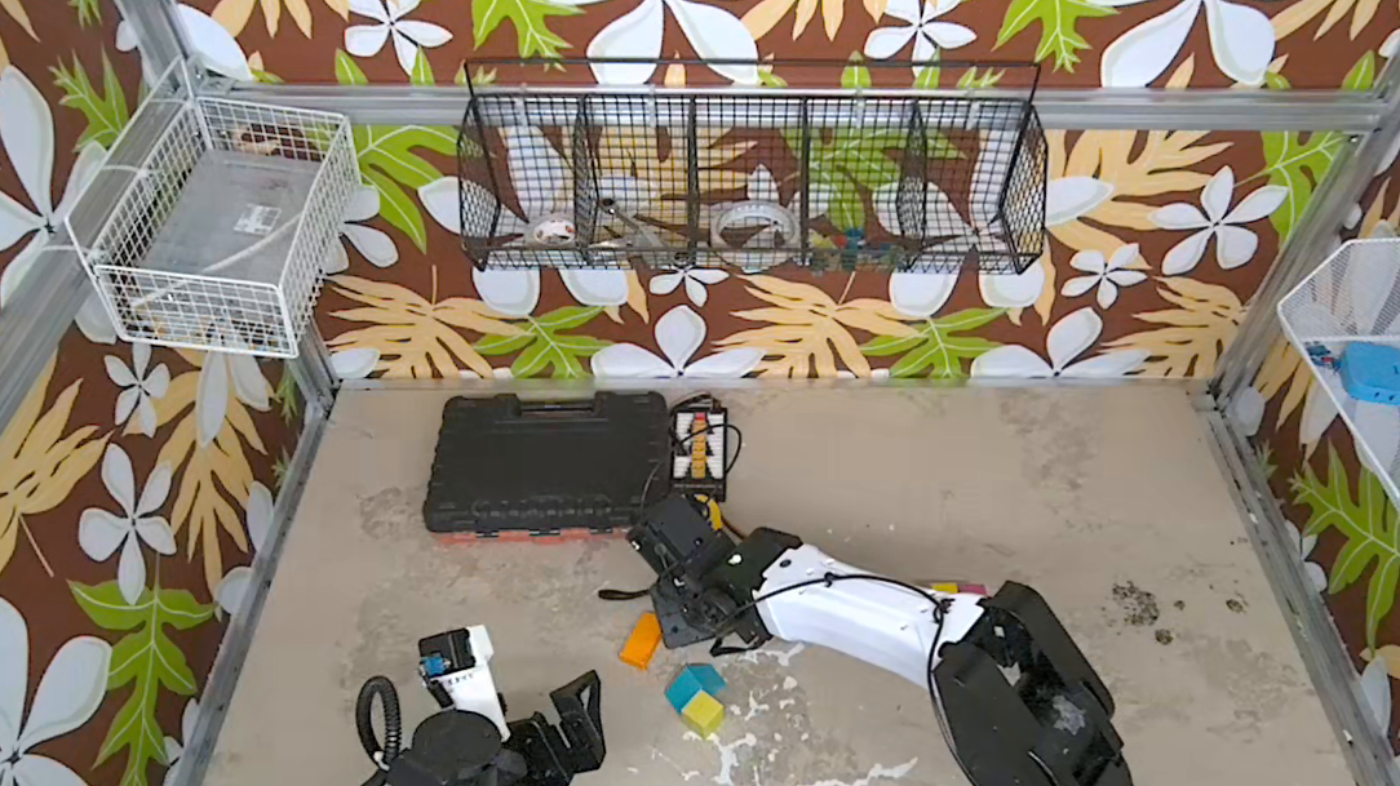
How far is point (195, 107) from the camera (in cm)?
91.0
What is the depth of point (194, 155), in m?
0.923
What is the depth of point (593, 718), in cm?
76.4
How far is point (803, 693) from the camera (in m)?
0.962
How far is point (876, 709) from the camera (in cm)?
95.2
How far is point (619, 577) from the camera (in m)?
1.045
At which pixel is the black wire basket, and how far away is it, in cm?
(584, 167), 98.0 cm
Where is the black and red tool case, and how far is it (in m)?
(501, 465), 1.097 m
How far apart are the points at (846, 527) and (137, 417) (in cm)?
72.4
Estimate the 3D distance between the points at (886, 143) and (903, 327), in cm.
28.5
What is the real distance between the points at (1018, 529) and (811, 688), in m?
0.325
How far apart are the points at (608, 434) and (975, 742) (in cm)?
65.0
